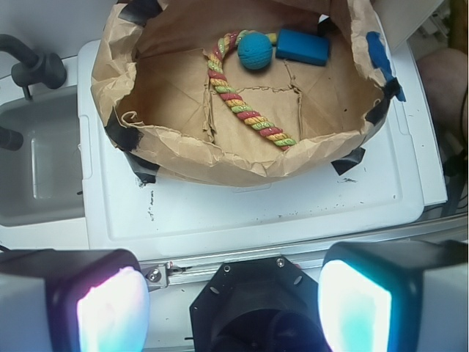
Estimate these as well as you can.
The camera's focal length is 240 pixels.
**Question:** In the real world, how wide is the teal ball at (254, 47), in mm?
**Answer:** 39

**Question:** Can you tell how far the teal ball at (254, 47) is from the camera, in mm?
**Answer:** 260

